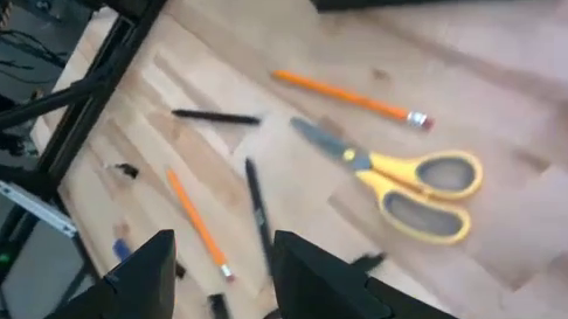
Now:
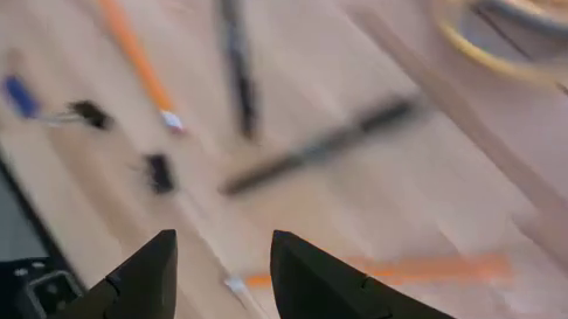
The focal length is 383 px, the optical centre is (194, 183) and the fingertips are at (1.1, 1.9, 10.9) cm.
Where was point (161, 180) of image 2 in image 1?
[219, 312]
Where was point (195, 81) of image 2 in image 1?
[240, 244]
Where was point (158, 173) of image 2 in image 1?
[216, 307]
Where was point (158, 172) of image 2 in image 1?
[216, 306]
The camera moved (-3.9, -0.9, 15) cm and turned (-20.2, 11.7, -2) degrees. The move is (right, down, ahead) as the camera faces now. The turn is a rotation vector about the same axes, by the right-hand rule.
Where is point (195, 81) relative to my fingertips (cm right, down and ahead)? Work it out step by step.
In image 1: (240, 244)
Lens distortion: small
With the camera's turn undone = (240, 244) rotated by (20.2, -11.7, 2) degrees = (161, 107)
Disparity in x = 161 − 195 = -34 px
Pixels from centre = 161 − 194 = -33 px
Depth = (focal length × move right − pixels from centre × move ahead) ÷ disparity = (383 × (-3.9) − (-33) × 15) ÷ (-34) = (-1493.7 − (-495)) ÷ (-34) = -998.7 ÷ (-34) = 29.4 cm
Right of the camera = (x − centre x) × depth ÷ focal length = (195 − 194) × 29.4 ÷ 383 = 0.1 cm
Down from the camera = (y − centre y) × depth ÷ focal length = (81 − 183) × 29.4 ÷ 383 = -7.8 cm
Offset = (right, down, depth) − fingertips = (0.1, -7.8, 29.4) − (1.1, 1.9, 10.9) = (-1.0, -9.7, 18.5) cm
Between the fingers? no
